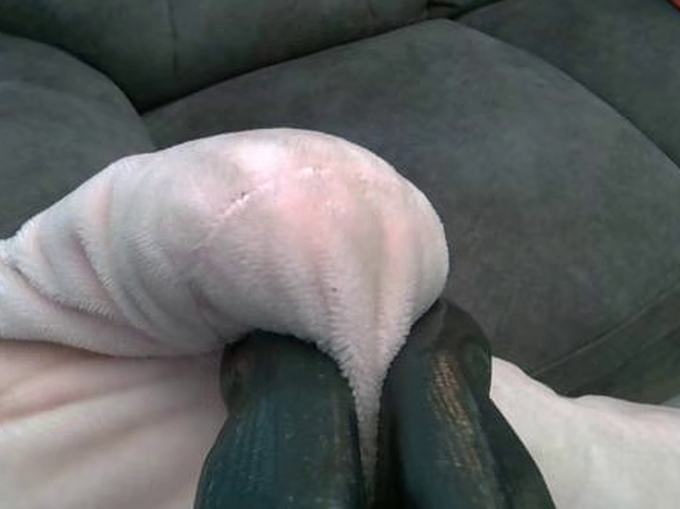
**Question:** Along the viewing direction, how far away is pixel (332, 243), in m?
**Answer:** 0.074 m

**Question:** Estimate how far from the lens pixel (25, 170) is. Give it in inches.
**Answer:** 17.4 in

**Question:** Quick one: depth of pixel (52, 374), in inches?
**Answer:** 4.5 in

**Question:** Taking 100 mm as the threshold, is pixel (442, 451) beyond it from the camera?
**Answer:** No

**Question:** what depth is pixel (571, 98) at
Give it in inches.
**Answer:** 26.7 in

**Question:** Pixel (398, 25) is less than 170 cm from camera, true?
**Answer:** Yes

